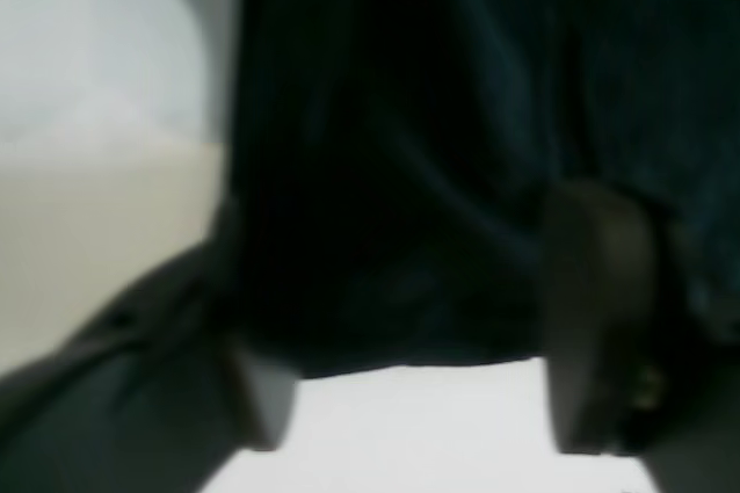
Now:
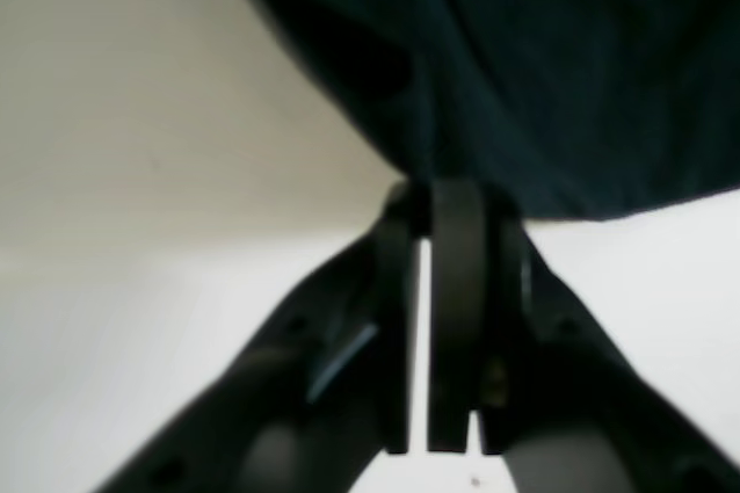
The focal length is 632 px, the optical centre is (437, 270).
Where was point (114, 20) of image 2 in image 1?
hidden
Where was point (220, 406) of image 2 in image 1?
on the gripper
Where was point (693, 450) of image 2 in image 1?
on the gripper
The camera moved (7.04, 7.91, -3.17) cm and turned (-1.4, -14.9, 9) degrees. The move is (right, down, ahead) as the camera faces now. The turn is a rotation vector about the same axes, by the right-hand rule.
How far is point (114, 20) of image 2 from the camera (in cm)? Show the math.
Same point in image 1: hidden, so can't triangulate
Depth by eye ≈ 16.2 cm
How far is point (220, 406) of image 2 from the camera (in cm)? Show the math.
Same point in image 1: it moves with the camera, so can't triangulate
Depth by eye ≈ 6.9 cm
